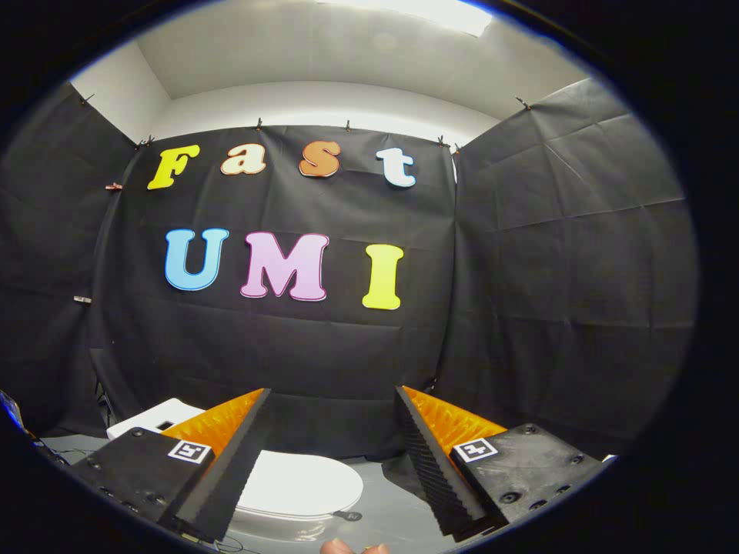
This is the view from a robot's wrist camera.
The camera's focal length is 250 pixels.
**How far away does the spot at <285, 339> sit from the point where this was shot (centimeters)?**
Approximately 97.6cm

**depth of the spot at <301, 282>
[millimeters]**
Approximately 1010mm

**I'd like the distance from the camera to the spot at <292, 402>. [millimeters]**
Approximately 957mm

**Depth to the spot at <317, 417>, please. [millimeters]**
Approximately 973mm

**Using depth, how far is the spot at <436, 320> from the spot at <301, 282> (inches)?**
Approximately 25.1in

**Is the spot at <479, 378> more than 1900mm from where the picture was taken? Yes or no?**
No

